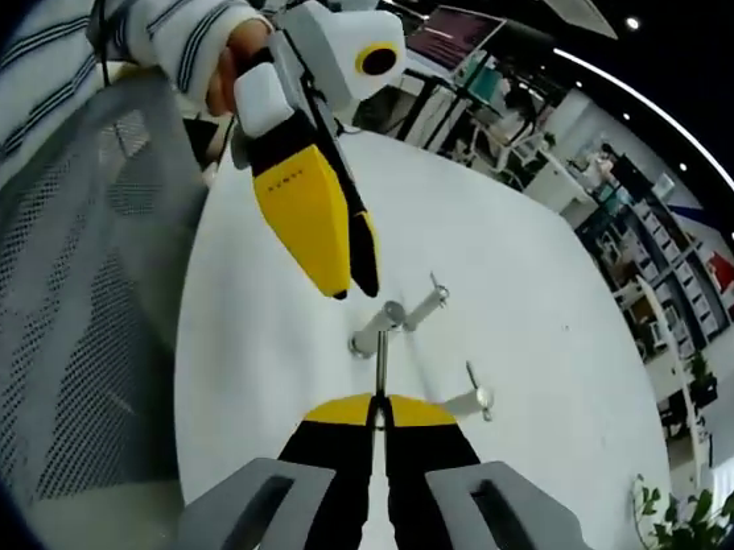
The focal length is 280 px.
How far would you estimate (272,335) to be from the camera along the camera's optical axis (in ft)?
0.72

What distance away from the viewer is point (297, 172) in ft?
0.29

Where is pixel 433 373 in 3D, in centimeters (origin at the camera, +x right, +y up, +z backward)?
(6.5, -9.7, -25.8)

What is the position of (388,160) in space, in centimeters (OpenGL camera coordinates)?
(4.1, 21.9, -50.2)

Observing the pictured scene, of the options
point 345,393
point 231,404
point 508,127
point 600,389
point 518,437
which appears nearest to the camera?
point 231,404

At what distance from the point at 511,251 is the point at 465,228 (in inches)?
4.76

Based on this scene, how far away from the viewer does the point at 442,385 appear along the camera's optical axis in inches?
9.95

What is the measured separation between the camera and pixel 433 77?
21.16 inches

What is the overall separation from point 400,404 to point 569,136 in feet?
19.86

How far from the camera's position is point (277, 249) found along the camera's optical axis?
0.896ft

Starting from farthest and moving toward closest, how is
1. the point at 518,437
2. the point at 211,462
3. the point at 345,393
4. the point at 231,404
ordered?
the point at 518,437
the point at 345,393
the point at 231,404
the point at 211,462

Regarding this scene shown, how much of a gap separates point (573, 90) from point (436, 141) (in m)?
4.60

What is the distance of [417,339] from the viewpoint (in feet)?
0.90

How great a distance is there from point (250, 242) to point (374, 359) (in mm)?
166

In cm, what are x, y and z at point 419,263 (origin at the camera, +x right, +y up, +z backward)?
(6.6, 1.5, -35.0)

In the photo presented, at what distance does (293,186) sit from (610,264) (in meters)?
4.67

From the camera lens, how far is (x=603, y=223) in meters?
2.85

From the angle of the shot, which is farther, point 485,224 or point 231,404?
point 485,224

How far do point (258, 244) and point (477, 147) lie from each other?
2.33 m

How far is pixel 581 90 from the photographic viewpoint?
3.35 m

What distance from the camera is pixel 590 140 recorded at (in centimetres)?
353.1

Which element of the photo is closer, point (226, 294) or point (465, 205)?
point (226, 294)

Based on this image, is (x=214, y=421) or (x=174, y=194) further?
(x=174, y=194)
